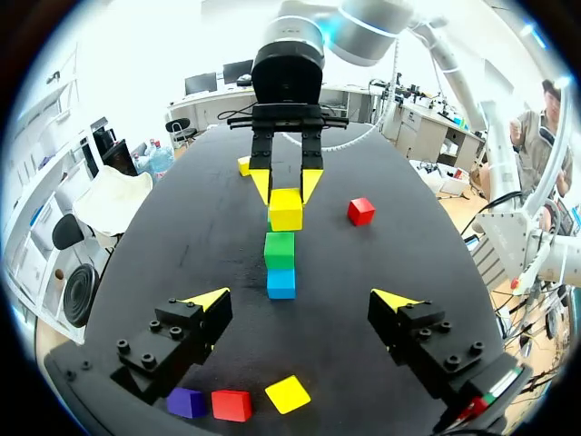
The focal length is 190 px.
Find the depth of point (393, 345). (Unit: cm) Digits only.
6.6
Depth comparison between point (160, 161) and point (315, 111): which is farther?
point (160, 161)
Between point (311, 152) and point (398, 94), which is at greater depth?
point (398, 94)
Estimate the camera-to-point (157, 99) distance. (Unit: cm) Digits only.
171.0
